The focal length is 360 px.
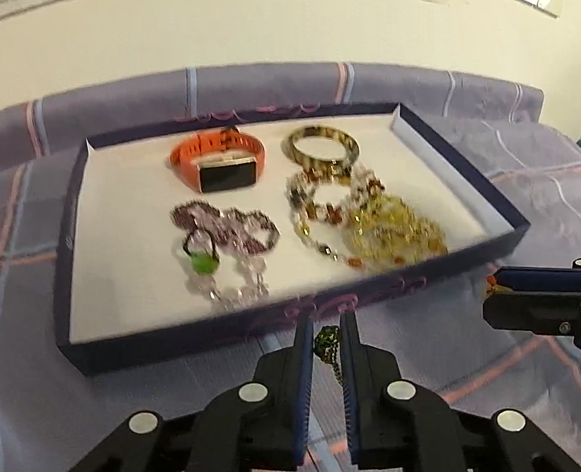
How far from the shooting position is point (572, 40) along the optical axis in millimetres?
444

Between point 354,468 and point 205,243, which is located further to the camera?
point 205,243

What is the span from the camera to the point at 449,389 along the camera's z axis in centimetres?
16.0

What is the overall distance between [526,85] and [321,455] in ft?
2.120

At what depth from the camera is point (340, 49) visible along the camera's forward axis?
365 mm

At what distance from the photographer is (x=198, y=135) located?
0.895ft

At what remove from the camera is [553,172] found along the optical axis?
0.331 metres

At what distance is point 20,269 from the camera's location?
18.5 centimetres

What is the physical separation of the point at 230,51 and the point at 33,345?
1.030ft

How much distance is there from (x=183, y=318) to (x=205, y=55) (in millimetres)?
269

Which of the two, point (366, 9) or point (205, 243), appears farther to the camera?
point (366, 9)

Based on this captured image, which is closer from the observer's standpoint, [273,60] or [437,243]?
[437,243]

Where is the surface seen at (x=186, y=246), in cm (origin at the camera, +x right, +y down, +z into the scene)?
(-5.8, 0.6, 19.3)

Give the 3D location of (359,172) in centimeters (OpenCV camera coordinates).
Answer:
(5.4, -5.0, 27.1)

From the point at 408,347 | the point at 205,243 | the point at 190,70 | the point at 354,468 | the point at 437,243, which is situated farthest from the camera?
the point at 190,70

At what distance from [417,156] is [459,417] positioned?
28.5 cm

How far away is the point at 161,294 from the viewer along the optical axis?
0.615 feet

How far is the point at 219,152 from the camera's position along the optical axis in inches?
11.34

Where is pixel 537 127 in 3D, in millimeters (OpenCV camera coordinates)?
(360, -161, 416)

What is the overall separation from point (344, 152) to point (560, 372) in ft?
0.800

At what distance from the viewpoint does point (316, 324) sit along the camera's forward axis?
18.5cm

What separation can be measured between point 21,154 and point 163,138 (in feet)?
0.573

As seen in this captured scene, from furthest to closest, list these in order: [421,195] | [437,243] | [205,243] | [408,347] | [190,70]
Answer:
1. [190,70]
2. [421,195]
3. [437,243]
4. [205,243]
5. [408,347]
